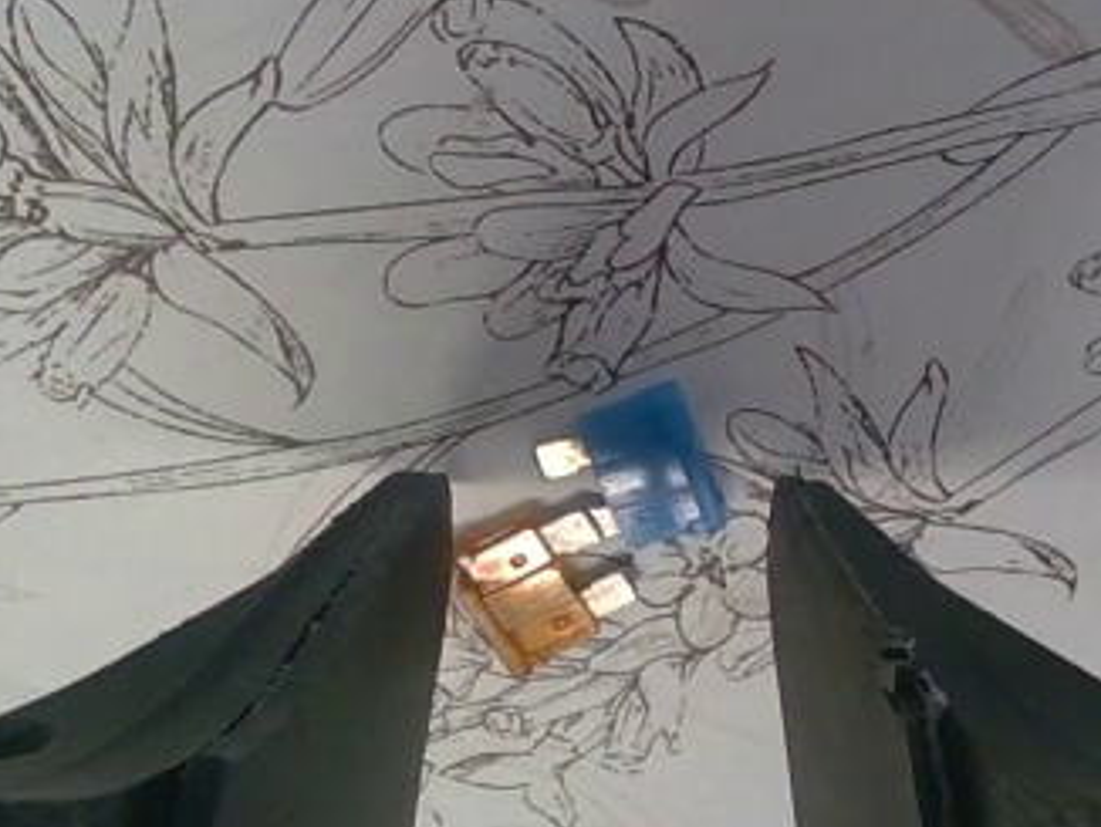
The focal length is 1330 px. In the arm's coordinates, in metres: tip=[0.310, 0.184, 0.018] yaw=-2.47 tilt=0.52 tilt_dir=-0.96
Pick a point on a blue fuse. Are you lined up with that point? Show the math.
Blue fuse: at (653, 467)
Spot straight below the gripper: (578, 473)
Gap right in the image ≈ 0.009 m
Gap up in the image ≈ 0.002 m
Image right, in the arm's axes = (cos(yaw), sin(yaw)) = (cos(-2.47), sin(-2.47)) = (-0.783, -0.622)
Image up, in the arm's axes = (-sin(yaw), cos(yaw)) = (0.622, -0.783)
Move = gap right × image right + gap up × image up = 0.009 × (-0.783, -0.622) + 0.002 × (0.622, -0.783) = (-0.006, -0.007) m
New position = tip + move = (0.310, 0.184) + (-0.006, -0.007) = (0.304, 0.177) m
Distance to move = √((-0.006)² + (-0.007)²) = 0.009 m
Lined up (within 0.02 m)? 0.009 < 0.02, so yes
